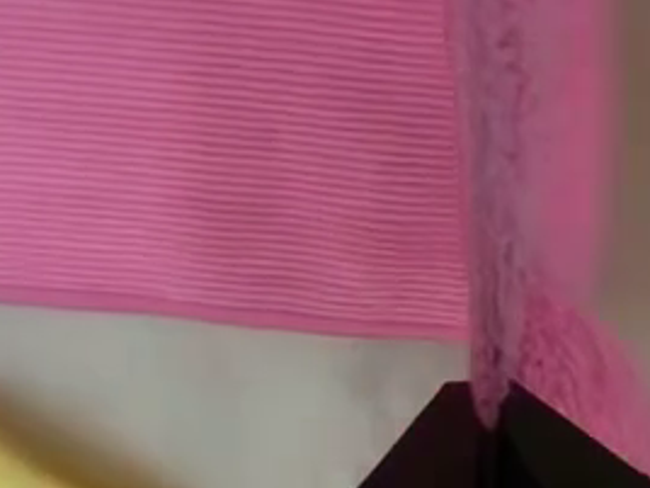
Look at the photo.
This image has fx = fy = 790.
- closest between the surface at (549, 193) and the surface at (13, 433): the surface at (549, 193)
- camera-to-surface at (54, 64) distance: 0.164 metres
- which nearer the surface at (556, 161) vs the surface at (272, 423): the surface at (556, 161)
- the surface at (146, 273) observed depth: 0.176 metres
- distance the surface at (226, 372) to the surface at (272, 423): 0.017 metres
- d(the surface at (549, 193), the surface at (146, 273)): 0.088 metres
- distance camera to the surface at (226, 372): 0.187 metres
